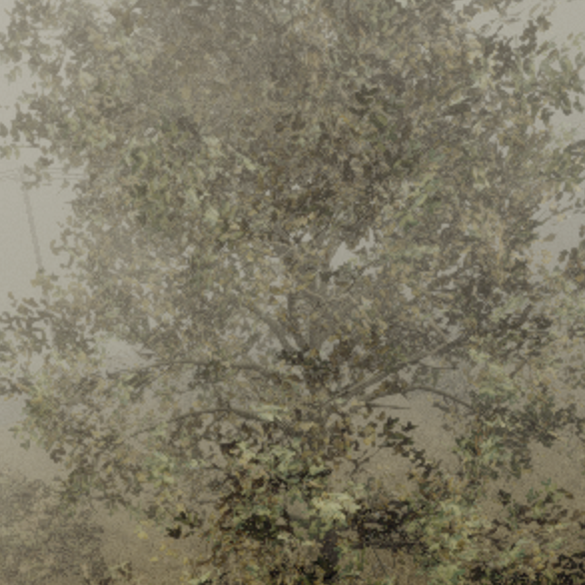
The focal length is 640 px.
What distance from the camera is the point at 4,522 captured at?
16.7 m

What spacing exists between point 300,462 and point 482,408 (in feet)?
19.1

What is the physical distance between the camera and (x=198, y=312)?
39.5 feet

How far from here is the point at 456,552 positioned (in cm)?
934

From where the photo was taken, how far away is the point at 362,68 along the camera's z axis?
8.99 m

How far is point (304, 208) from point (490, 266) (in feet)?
15.9

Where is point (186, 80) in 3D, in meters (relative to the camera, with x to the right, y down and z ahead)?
(-1.62, -3.00, 9.72)

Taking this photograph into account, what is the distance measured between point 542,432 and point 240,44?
30.4 feet

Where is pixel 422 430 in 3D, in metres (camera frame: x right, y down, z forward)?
(4.87, 5.49, 25.50)

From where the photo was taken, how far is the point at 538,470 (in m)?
20.6

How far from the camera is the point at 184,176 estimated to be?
768 cm

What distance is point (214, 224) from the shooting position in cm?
780

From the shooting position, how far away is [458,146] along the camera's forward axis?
8656 mm

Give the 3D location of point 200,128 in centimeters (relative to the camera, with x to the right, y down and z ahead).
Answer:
(-148, -243, 1012)

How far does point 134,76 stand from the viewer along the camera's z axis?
9.30 meters
